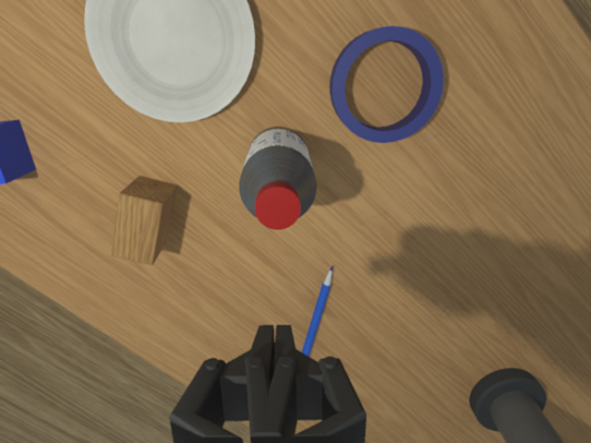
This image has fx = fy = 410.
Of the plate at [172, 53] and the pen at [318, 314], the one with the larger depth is the pen.
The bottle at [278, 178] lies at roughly 280 mm from the camera.
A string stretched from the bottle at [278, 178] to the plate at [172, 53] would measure 174 mm.
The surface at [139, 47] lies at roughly 360 mm from the camera.
